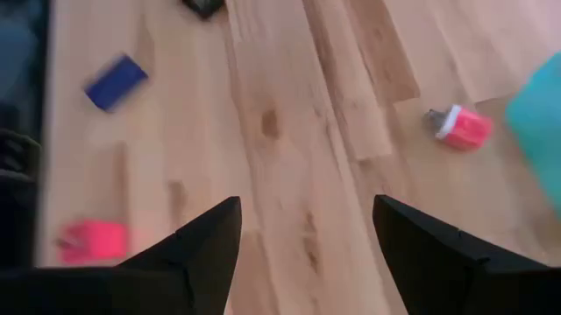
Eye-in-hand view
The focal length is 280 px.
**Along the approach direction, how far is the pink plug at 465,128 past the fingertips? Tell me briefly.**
Something like 13.5 cm.

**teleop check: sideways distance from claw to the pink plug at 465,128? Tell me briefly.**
13.9 cm right, roughly.

